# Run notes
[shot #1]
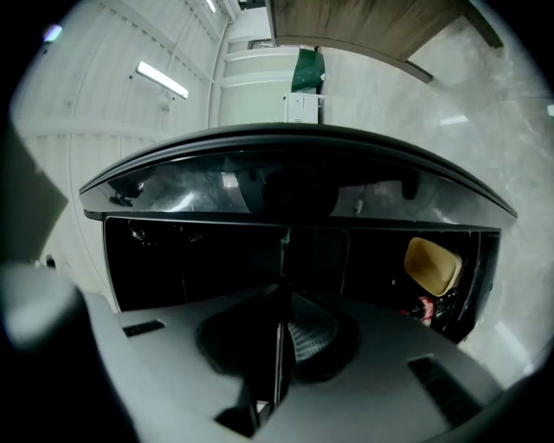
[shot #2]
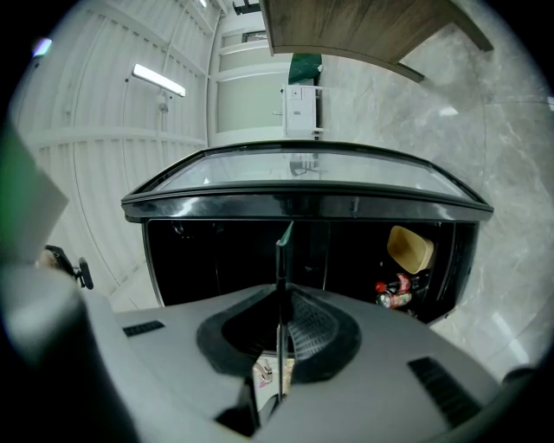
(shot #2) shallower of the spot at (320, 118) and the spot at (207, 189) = The spot at (207, 189)
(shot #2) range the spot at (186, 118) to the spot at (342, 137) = 3.04 m
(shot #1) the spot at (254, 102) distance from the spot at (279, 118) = 0.77 m
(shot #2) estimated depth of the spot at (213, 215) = 0.17 m
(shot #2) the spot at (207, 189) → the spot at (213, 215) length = 0.04 m
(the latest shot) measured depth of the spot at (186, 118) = 1.98 m
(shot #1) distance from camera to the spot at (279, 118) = 2.51 m
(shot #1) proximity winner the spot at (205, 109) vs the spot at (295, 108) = The spot at (295, 108)
